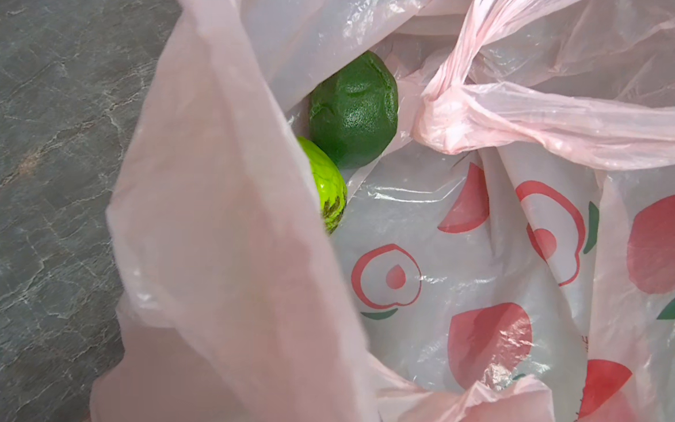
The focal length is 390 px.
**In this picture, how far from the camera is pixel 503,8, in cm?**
About 14.6 cm from the camera.

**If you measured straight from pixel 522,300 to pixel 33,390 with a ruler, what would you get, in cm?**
Approximately 30.6 cm.

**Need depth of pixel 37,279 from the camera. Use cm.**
The depth is 26.1 cm.

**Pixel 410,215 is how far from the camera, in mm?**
I'd estimate 279 mm.

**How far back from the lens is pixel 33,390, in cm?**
Depth: 23.9 cm.

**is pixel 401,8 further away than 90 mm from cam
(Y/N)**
Y.

